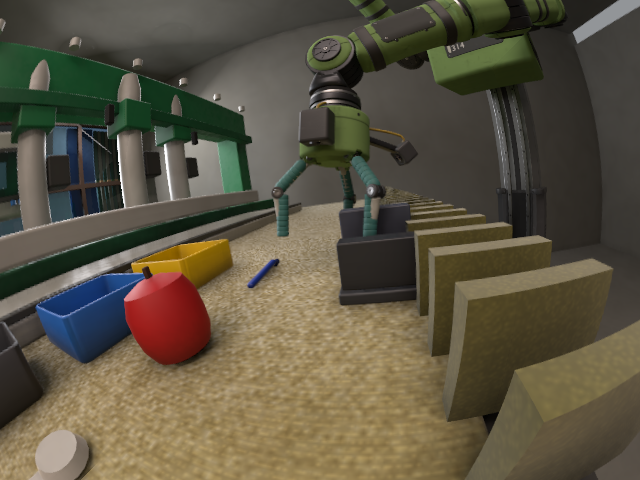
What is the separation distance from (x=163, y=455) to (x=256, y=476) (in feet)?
0.170

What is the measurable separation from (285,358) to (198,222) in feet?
3.454

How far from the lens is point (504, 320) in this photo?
7.3 cm

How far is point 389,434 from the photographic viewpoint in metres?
0.090

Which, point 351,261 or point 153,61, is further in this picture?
point 153,61

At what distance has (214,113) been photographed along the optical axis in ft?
5.131

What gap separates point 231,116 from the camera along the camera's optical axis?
1798 millimetres

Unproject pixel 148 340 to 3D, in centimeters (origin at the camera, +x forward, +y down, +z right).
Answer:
(14.2, 7.1, -12.1)

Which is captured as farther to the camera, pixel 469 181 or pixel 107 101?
pixel 469 181

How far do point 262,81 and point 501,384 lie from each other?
2929 millimetres

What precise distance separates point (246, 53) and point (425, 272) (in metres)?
3.118

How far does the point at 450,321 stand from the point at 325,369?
82mm

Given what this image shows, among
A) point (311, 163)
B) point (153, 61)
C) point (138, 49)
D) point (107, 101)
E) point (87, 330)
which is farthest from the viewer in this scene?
point (153, 61)

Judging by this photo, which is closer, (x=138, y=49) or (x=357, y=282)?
(x=357, y=282)

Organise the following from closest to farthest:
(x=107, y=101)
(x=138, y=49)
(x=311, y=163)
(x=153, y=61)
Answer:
1. (x=311, y=163)
2. (x=107, y=101)
3. (x=138, y=49)
4. (x=153, y=61)

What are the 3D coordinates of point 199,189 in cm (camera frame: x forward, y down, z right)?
(274.0, -59.5, -141.9)

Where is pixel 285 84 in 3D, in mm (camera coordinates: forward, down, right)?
(2286, -1606, -356)

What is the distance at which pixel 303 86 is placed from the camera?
7.412ft

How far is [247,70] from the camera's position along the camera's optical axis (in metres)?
2.315

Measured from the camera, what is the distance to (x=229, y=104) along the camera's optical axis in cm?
244.3

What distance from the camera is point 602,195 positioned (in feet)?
5.668

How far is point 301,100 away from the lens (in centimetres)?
229.9

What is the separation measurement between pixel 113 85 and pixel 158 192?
247.6cm
